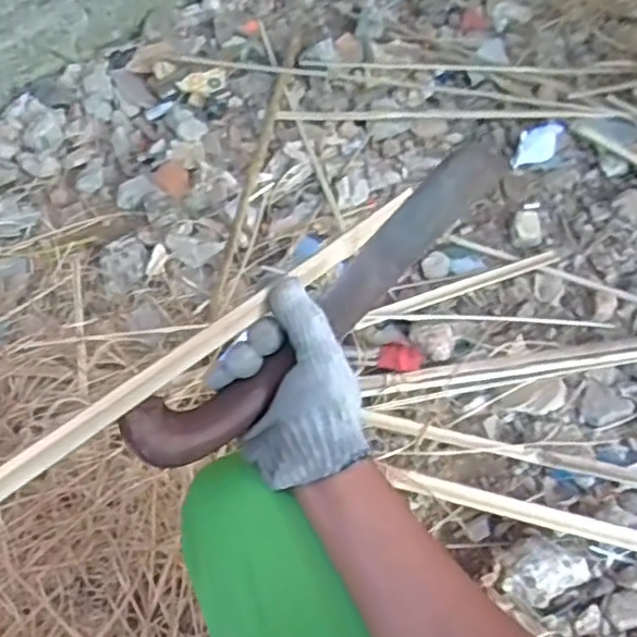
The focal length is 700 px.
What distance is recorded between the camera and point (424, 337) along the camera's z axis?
108.2 centimetres

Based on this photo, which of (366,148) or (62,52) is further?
(62,52)

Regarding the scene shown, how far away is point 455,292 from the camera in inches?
46.93

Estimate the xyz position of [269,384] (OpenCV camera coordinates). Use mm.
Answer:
(-35, 47, 487)

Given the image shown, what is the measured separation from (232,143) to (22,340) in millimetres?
632

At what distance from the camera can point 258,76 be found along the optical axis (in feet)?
5.317

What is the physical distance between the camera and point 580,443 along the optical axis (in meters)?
0.985

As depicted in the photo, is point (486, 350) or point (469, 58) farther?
point (469, 58)

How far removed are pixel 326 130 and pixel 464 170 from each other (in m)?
0.935

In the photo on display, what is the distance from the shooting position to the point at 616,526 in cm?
86.8

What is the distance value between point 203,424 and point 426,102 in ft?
4.228

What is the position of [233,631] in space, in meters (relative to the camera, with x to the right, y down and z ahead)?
(-0.058, 0.215, 0.460)

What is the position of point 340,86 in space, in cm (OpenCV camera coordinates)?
(4.5, -51.6, 161.9)

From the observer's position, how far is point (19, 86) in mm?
1580

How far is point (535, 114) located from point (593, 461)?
83.1cm

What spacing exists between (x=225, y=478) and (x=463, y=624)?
0.190 m

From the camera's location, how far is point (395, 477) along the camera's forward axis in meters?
0.917

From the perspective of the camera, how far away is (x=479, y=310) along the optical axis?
1.173 metres

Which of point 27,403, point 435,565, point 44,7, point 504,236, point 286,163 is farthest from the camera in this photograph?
point 44,7

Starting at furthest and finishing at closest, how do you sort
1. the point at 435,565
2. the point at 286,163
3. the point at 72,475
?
1. the point at 286,163
2. the point at 72,475
3. the point at 435,565

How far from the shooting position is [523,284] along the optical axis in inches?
47.21

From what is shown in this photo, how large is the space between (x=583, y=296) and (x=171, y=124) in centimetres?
91.3

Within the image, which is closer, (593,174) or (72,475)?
(72,475)
